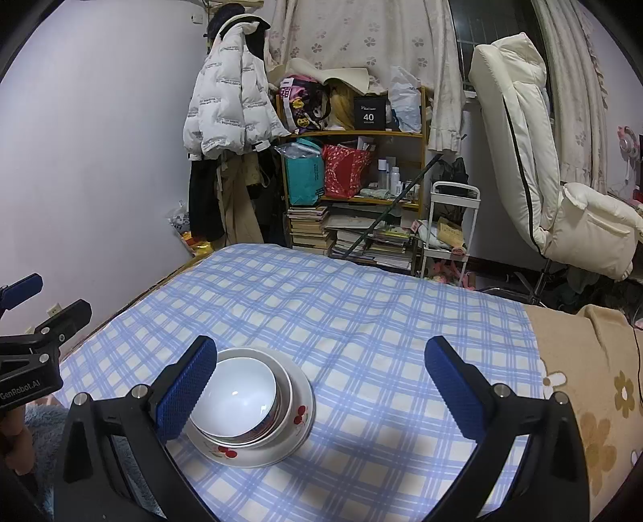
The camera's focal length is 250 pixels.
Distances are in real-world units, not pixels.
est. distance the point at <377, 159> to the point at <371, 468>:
124.1 centimetres
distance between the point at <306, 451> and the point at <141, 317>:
46.5 centimetres
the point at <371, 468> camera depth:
21.8 centimetres
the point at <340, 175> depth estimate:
110.1 centimetres
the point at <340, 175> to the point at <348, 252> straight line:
37.3 centimetres
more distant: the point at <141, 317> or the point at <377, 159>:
the point at <377, 159>
